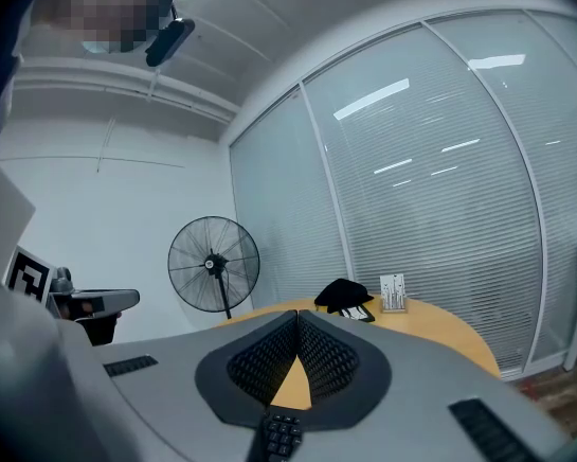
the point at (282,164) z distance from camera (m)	1.20
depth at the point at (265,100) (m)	1.32
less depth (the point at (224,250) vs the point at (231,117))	point at (224,250)
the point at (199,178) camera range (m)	1.58
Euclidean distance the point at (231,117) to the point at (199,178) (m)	0.84
